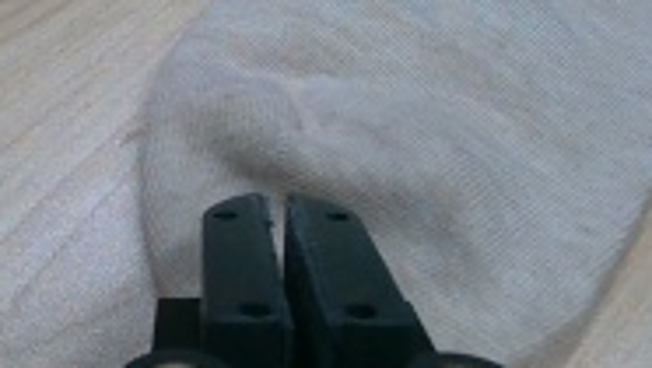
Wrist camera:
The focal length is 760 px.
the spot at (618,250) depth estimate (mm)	128
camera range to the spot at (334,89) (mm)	119
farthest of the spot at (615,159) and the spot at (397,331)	spot at (615,159)
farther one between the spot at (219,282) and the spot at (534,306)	spot at (534,306)
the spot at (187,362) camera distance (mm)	66
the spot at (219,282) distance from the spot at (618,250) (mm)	76
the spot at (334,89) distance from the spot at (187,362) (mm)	63
